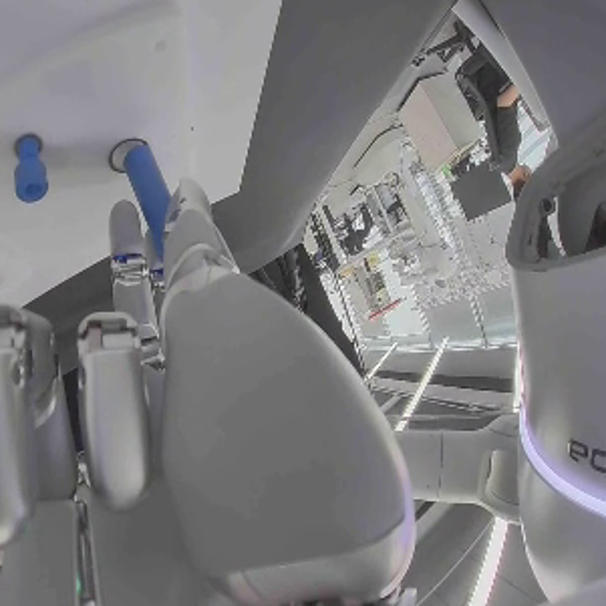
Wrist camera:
What's the distance to the blue cylindrical peg at <147, 188> from the camera position? Measure in cm. Roughly is fine. Don't use digits. Not visible? Then just say 'missing'.
=> eleven centimetres
Work out how far pixel <65, 99> is from the camera's viewpoint. Measure in cm. Roughly is fine. Don't use digits.
=> six centimetres
Find the smaller blue pin and give the pixel. Not visible? Then just say 'missing'.
=> <29, 170>
Looking at this photo, what's the depth of pixel <65, 43>? Measure in cm. Roughly is fine. Don't use digits.
=> five centimetres
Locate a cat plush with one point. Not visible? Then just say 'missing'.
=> missing
